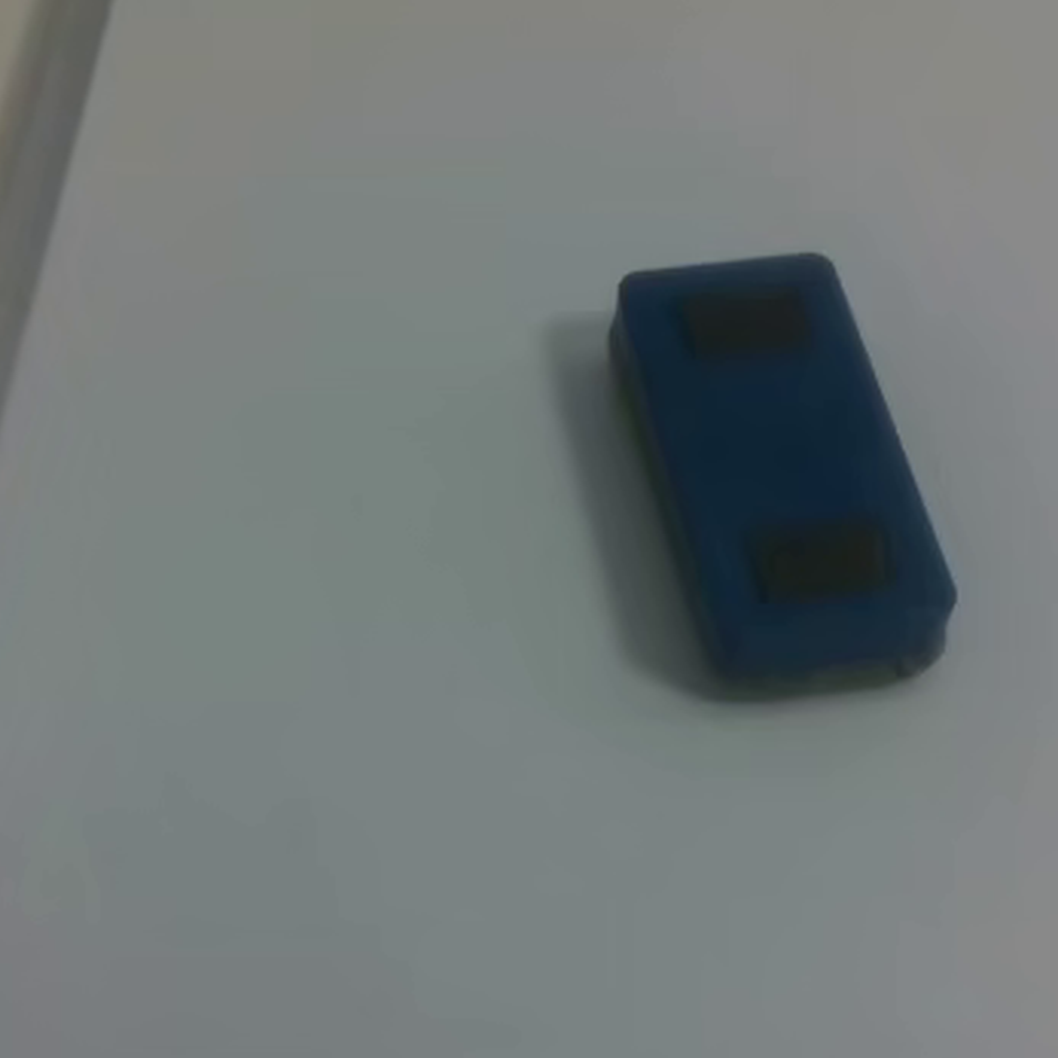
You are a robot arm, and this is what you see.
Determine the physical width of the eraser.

~2.3 inches.

